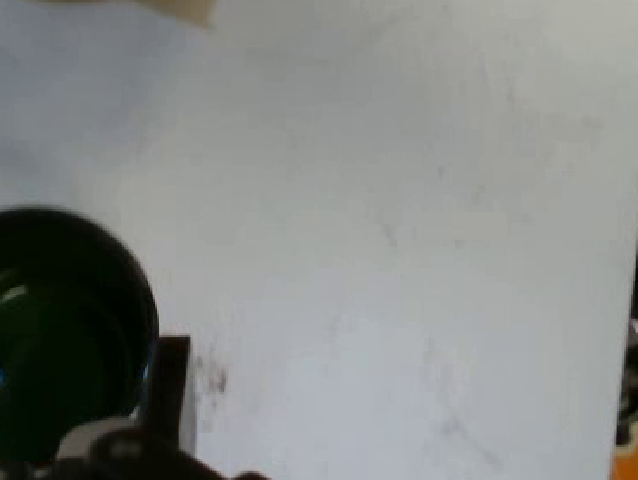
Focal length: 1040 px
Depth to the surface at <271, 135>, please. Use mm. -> It's about 480 mm away.
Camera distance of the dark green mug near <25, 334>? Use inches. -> That's 17.2 in.
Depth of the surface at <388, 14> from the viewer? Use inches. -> It's 19.8 in away.
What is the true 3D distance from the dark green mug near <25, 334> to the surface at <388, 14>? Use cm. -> They're about 22.7 cm apart.
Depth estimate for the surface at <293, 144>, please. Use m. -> 0.481 m or so.
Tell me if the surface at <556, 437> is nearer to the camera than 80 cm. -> Yep.
